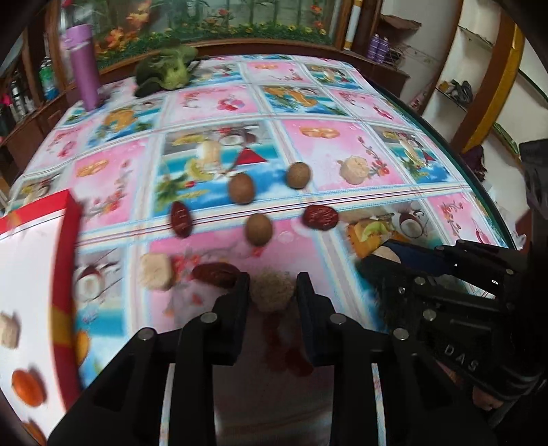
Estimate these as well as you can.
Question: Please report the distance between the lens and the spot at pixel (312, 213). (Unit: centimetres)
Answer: 15.3 centimetres.

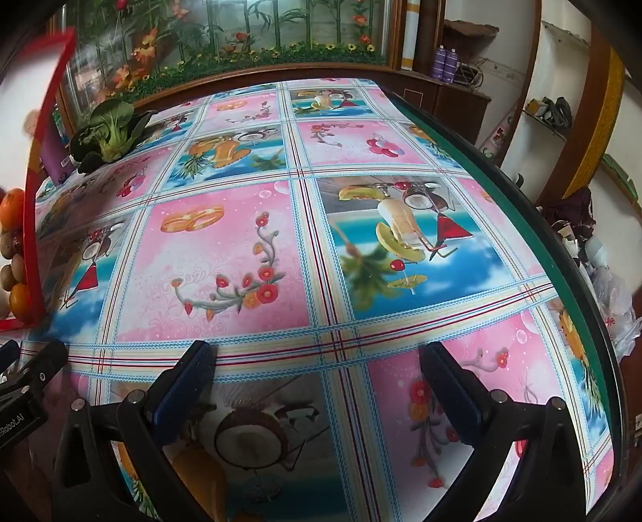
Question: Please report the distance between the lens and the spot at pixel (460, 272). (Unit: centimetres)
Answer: 14.2 centimetres.

